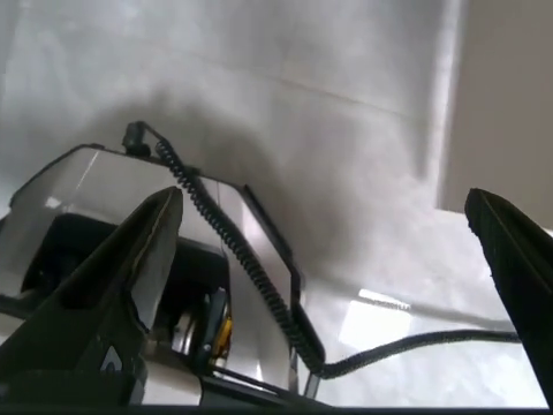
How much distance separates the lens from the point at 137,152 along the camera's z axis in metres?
0.567

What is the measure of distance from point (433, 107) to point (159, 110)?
1.757 ft

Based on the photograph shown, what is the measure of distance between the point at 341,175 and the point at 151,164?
0.358 meters

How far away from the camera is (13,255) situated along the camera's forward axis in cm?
54.2

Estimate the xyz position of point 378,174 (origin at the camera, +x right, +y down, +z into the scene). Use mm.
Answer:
(198, -63, 716)

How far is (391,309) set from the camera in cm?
73.2

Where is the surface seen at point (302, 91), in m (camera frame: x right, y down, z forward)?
(0.051, -0.224, 0.725)

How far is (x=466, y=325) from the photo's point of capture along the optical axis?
71.4 centimetres

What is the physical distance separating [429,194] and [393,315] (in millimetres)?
248

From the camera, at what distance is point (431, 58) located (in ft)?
2.198

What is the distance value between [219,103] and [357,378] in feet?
2.021

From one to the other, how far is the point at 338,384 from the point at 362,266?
0.807 feet

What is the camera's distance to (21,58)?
2.579 feet

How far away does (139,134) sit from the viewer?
56.9 cm

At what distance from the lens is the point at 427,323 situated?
72.4 centimetres

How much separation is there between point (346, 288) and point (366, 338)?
0.355 ft

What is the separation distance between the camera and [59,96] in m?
0.795

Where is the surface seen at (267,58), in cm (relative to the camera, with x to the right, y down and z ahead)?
(-1.5, -29.0, 73.0)
